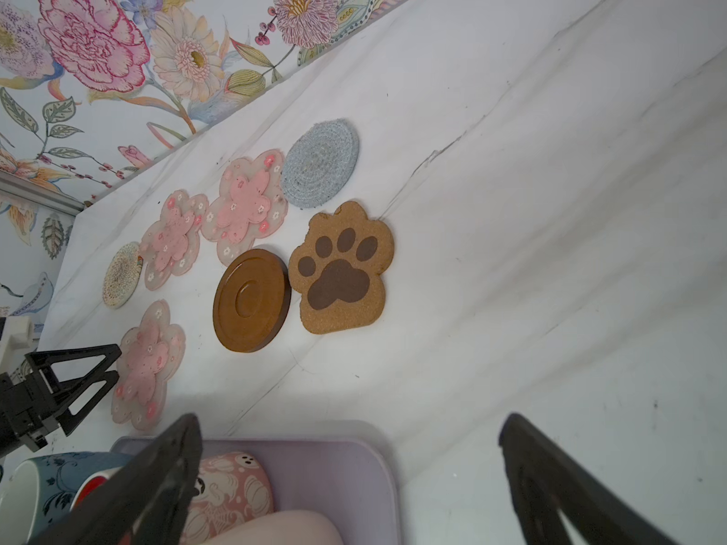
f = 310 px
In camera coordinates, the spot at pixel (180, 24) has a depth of 39.7 cm.
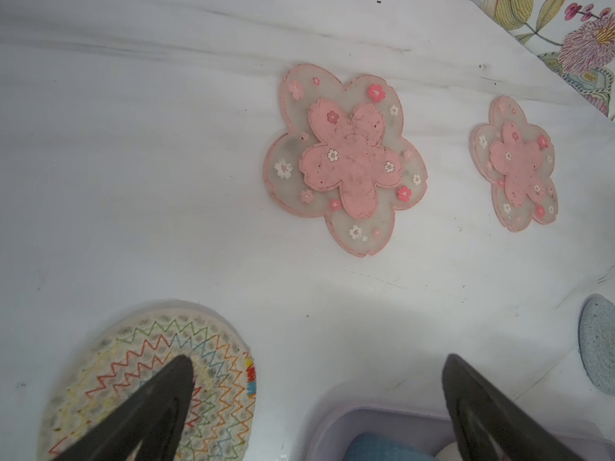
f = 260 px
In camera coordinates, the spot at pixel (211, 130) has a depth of 18.4 cm.
